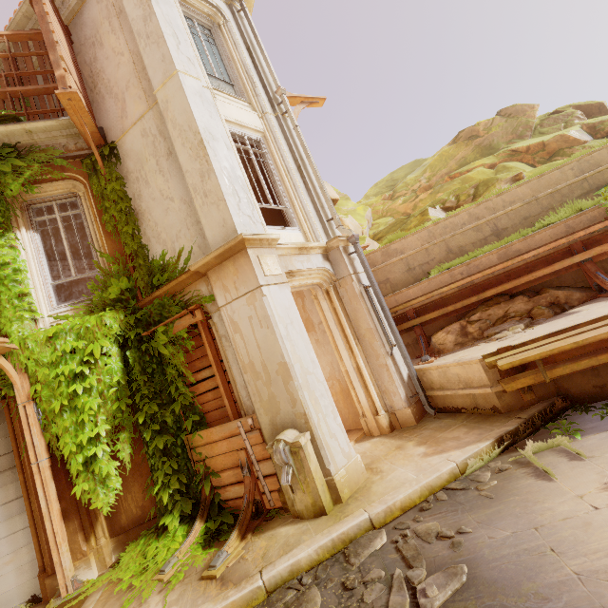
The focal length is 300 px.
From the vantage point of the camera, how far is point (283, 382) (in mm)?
5016

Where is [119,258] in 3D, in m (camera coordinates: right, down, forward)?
(-4.10, -1.00, 6.75)

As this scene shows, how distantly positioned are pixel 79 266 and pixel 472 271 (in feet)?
42.3

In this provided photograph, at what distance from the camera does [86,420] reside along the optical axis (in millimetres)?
5566

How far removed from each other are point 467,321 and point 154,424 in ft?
24.4

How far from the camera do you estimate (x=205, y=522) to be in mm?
5316

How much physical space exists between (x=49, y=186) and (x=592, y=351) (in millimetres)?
11274

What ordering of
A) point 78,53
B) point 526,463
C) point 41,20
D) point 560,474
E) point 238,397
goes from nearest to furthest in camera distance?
point 560,474, point 526,463, point 238,397, point 41,20, point 78,53

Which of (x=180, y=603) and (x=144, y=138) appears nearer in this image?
(x=180, y=603)

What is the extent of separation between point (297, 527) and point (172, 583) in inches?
72.5

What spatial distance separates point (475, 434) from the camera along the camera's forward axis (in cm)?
507

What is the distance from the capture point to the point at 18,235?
656cm

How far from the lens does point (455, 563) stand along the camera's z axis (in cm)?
304

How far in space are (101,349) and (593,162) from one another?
42.9ft

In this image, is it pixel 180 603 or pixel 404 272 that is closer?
pixel 180 603

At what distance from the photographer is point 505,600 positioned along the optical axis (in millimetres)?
2512

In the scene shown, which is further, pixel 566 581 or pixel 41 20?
pixel 41 20

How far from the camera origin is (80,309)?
6.61 meters

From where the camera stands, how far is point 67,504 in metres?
5.51

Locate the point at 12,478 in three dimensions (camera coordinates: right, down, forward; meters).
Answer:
(-5.38, 3.22, 5.62)

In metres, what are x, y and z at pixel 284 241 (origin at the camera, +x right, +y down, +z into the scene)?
(-0.44, -1.40, 6.83)

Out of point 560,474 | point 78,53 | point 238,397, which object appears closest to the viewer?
point 560,474

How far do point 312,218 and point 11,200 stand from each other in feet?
21.6
